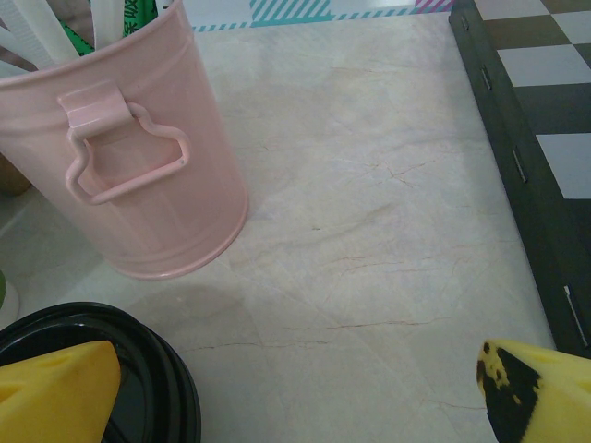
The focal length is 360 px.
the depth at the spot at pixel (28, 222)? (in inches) 9.3 inches
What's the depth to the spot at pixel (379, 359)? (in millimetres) 153 millimetres
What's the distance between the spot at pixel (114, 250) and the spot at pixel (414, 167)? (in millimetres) 173 millimetres
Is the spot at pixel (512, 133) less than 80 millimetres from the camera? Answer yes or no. no
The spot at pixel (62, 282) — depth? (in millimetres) 200 millimetres
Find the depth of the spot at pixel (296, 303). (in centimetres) 17.4 centimetres
